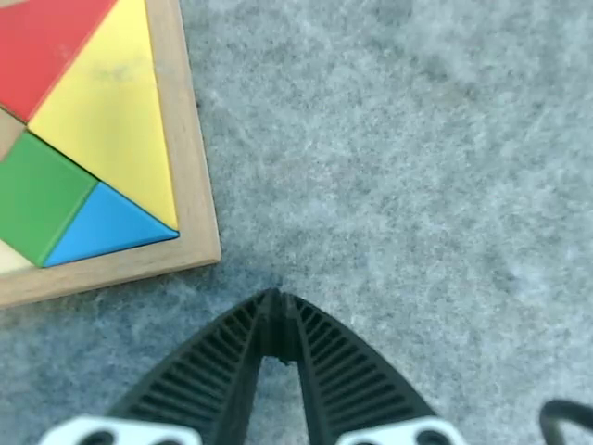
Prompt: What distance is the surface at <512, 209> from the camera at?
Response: 129 millimetres

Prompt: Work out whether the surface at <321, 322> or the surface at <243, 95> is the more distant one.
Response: the surface at <243, 95>

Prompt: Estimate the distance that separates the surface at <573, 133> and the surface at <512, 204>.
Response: 29 millimetres

